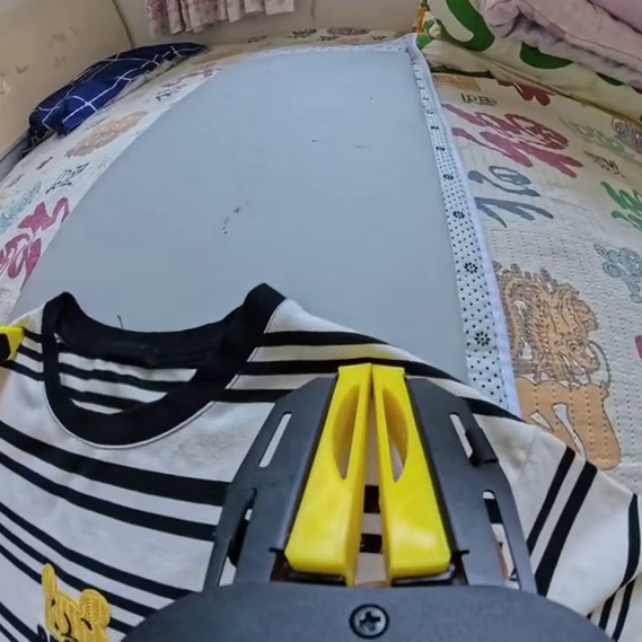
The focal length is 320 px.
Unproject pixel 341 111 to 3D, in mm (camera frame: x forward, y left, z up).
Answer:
(509, -22, 373)

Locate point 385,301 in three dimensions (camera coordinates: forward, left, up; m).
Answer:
(0.267, -0.054, 0.017)

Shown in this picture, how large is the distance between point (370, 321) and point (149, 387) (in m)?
0.185

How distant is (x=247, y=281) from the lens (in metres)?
0.291

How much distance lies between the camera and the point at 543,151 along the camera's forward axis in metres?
0.440

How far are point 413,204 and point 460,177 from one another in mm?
105

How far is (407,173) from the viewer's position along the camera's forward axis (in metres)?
0.378

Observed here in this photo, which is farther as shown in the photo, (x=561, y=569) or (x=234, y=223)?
(x=234, y=223)

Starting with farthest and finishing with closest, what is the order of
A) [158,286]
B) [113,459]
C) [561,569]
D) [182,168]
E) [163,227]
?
1. [182,168]
2. [163,227]
3. [158,286]
4. [113,459]
5. [561,569]

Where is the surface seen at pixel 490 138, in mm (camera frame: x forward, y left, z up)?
(459, -273, 331)

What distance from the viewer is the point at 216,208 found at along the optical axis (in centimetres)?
36.5

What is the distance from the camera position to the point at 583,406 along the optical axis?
0.203m

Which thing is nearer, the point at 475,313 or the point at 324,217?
the point at 475,313

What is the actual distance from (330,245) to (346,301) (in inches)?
2.83

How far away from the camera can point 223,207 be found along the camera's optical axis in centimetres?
36.4

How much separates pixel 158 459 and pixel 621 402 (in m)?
0.396

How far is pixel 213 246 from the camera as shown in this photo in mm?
326

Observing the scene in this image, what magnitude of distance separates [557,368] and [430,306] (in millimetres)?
129

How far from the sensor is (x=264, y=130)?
19.00 inches

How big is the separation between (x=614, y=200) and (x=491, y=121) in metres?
0.278

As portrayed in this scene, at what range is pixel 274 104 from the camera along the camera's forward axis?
0.559 metres

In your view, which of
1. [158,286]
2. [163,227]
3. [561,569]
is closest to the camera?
[561,569]
